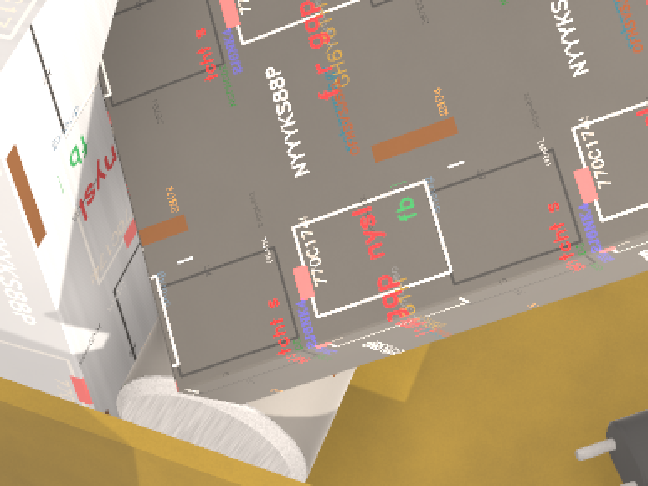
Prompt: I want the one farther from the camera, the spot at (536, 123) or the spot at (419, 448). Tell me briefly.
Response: the spot at (419, 448)

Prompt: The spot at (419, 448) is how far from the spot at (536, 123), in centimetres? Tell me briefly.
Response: Roughly 19.0 centimeters.

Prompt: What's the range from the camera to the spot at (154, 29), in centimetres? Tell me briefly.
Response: The depth is 61.7 centimeters.

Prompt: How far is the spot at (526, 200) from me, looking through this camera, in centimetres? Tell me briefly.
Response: Roughly 56.8 centimeters.

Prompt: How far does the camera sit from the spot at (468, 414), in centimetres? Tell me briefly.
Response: Roughly 72.9 centimeters.

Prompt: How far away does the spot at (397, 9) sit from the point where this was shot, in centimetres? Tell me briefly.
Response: Roughly 59.1 centimeters.

